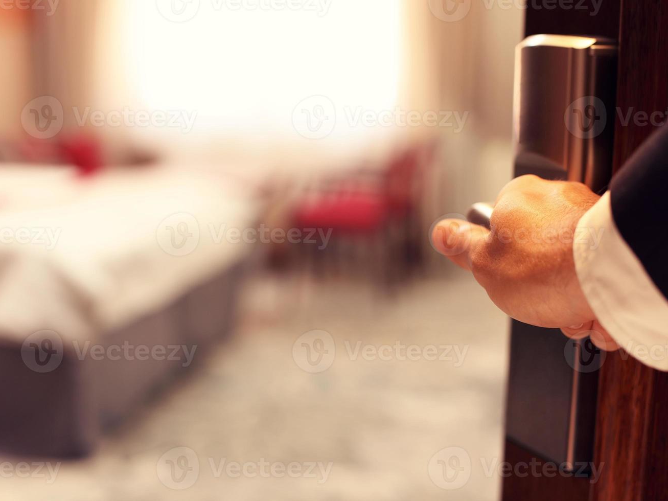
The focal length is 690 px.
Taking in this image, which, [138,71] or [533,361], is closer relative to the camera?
[533,361]

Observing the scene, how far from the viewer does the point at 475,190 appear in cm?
500

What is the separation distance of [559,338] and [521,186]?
16 centimetres

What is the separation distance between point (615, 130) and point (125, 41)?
527 centimetres

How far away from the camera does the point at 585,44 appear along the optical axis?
550mm

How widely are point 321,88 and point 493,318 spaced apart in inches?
84.6

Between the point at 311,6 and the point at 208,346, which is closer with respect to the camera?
the point at 208,346

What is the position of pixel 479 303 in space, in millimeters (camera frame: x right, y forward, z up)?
(865, 4084, -315)

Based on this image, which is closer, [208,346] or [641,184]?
[641,184]

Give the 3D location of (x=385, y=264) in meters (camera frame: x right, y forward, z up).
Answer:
(0.33, 4.38, -0.09)

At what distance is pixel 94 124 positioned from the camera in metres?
5.39

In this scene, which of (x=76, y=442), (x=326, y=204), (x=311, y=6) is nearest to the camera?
(x=76, y=442)

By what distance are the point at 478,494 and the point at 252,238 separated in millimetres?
1736

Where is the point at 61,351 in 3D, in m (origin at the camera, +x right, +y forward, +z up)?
(-0.86, 2.19, -0.32)

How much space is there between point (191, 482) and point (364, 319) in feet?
5.96

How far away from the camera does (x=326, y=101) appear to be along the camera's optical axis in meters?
4.97

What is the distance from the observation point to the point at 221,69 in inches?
197

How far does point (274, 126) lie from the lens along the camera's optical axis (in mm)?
5046

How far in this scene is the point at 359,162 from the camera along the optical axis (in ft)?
16.1

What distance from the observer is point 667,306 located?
16.3 inches

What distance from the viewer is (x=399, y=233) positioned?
459 cm

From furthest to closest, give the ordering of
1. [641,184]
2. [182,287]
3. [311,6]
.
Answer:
[311,6] > [182,287] > [641,184]

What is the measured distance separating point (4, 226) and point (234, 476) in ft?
3.70
